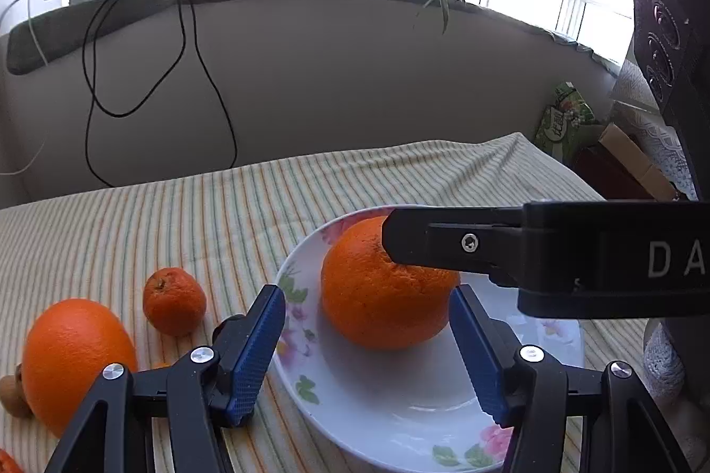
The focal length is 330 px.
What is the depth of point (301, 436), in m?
0.126
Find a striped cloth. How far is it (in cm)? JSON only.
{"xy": [162, 225], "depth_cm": 22.2}
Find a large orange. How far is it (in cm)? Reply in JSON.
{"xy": [384, 289], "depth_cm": 14.0}
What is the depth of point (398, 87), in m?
0.552
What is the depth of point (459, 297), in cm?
10.6
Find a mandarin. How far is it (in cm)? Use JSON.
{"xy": [174, 302], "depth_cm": 14.6}
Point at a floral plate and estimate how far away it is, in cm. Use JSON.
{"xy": [400, 436], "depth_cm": 11.5}
